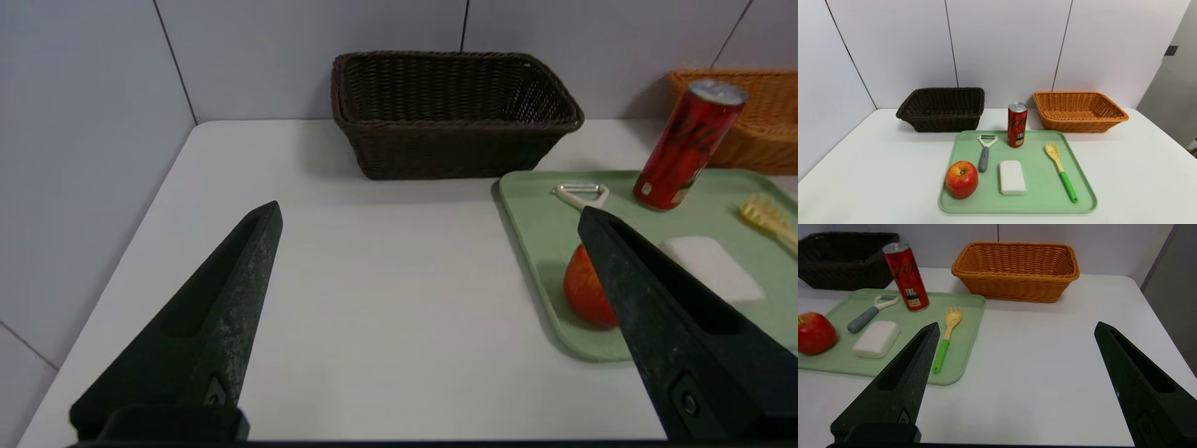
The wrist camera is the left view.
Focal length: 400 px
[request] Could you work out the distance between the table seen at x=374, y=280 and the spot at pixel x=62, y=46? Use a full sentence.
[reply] The distance separating the table seen at x=374, y=280 and the spot at pixel x=62, y=46 is roughly 34.6 cm.
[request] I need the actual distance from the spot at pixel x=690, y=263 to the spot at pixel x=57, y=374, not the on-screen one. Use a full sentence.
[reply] Between the spot at pixel x=690, y=263 and the spot at pixel x=57, y=374, the distance is 57.8 cm.
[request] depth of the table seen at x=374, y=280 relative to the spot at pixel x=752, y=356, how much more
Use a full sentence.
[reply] Relative to the camera, the table seen at x=374, y=280 is deeper than the spot at pixel x=752, y=356 by 33.3 cm.
